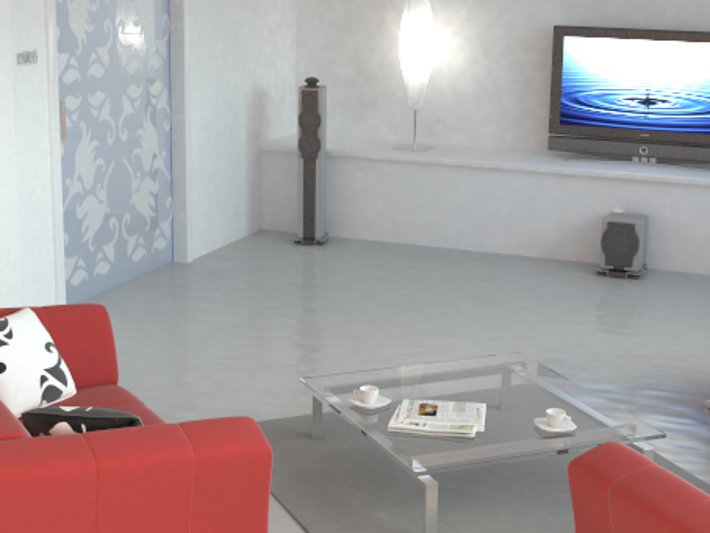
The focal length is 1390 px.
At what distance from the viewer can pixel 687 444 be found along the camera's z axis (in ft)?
20.1

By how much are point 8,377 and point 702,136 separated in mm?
5671

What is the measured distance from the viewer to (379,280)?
8920mm

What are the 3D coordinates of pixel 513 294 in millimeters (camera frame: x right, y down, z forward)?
(989, 175, 8622)

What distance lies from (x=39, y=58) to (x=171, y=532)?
13.0ft

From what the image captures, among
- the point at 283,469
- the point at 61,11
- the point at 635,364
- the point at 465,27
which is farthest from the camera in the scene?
the point at 465,27

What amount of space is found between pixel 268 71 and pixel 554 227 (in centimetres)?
242

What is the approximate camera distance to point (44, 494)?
403 cm

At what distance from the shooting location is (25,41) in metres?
7.40

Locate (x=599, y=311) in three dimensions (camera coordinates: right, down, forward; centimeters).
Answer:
(146, 27, 826)

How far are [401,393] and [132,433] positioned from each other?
6.12ft

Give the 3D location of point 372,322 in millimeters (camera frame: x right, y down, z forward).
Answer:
(104, 323, 7966)

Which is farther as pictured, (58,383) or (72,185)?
(72,185)

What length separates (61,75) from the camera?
7.90 metres

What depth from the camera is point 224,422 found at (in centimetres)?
437

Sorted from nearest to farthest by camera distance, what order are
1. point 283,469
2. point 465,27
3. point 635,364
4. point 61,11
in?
point 283,469 → point 635,364 → point 61,11 → point 465,27

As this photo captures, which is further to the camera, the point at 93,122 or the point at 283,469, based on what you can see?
the point at 93,122

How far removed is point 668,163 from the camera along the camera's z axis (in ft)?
31.3

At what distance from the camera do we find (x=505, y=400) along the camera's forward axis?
19.0 ft

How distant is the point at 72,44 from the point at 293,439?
121 inches

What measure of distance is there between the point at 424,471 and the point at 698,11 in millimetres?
5473

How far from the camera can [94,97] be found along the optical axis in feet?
27.0

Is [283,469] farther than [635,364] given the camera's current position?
No
